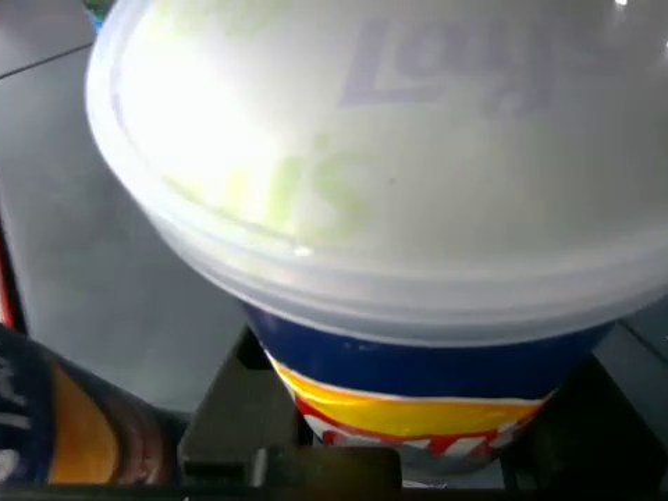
Of the surface at 67,38 and the surface at 22,363, the camera is closer to the surface at 22,363.
The range from the camera to the surface at 134,430 is 19 cm.
The camera is separated from the surface at 73,80 by 43 cm.
